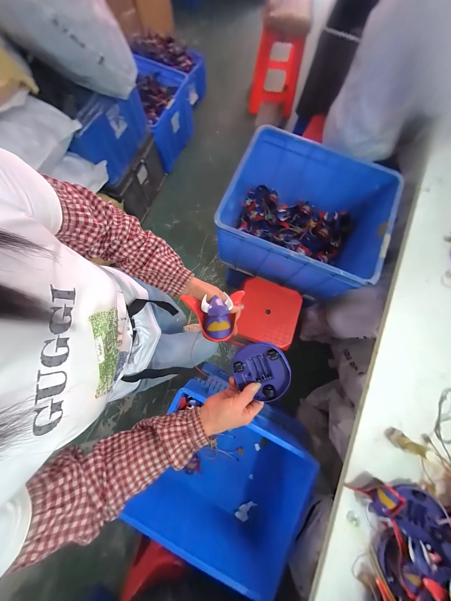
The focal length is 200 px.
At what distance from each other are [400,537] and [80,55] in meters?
1.667

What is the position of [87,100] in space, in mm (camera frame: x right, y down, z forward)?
(-545, -794, 781)

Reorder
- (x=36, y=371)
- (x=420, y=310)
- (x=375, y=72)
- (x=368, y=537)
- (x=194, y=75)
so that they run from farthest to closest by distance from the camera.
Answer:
(x=194, y=75)
(x=375, y=72)
(x=420, y=310)
(x=368, y=537)
(x=36, y=371)

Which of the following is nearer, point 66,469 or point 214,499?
point 66,469

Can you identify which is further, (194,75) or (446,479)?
(194,75)

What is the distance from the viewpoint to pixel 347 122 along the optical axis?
86.3cm

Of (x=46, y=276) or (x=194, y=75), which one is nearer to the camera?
(x=46, y=276)

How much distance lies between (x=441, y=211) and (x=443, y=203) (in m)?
0.035

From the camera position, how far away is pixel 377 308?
788 mm

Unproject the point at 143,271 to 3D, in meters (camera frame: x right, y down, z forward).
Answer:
(-0.161, -0.056, 0.384)

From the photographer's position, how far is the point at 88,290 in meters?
0.237

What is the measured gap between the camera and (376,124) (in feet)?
2.760

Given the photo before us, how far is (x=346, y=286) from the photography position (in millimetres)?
719

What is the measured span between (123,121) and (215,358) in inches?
52.03

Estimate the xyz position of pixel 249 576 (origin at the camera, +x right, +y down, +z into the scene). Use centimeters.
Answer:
(6.9, 80.6, 57.5)

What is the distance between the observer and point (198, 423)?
0.343 m

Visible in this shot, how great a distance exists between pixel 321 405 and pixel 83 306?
124.9cm

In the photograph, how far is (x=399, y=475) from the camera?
51.1 cm

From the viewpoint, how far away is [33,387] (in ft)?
0.609

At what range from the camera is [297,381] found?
4.022 feet

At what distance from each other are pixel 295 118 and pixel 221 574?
2177mm

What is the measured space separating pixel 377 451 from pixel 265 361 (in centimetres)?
45.7

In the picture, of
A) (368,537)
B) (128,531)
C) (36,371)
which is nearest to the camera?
(36,371)
